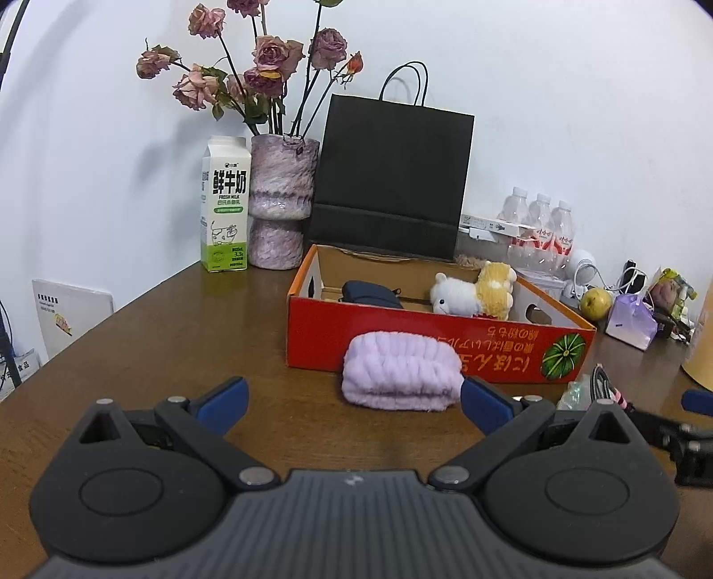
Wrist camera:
I'd like the distance from the camera to the black paper bag at pixel 392,178. Report lengths in centimeters. Answer in JSON.
=> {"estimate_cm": 53.6}
How do the milk carton at pixel 225,205 and the brown tabletop at pixel 178,348 compare, which is closer to the camera? Answer in JSON.
=> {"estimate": "brown tabletop"}
Check whether the distance from the camera to the red cardboard box at pixel 446,339 exceeds 40cm. Answer in JSON.
=> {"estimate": false}
How much distance separates the camera from the lilac rolled towel at pixel 401,372 (centimeters)? Answer in JSON.
=> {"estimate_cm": 24.1}
depth of the point at 337,413
Report lengths in centimeters. Answer in JSON.
=> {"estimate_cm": 24.8}
Find which of the point at 162,184 and the point at 432,555 lies farther from the camera. Answer in JSON.
=> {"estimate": "point at 162,184"}
